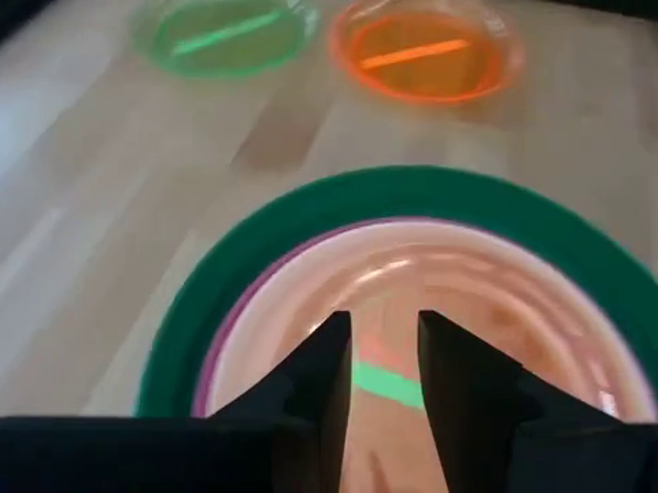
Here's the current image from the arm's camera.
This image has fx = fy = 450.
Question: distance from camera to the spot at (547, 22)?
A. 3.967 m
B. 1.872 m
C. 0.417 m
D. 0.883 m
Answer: C

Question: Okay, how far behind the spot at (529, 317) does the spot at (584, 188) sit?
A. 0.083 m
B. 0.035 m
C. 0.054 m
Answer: A

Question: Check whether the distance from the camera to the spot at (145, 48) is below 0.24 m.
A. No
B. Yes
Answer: A

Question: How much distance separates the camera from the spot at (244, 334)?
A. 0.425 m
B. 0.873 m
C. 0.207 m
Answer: C

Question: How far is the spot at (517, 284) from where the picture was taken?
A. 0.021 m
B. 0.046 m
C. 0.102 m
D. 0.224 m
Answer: D

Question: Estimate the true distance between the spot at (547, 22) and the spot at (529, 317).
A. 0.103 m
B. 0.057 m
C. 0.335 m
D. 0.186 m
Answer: C

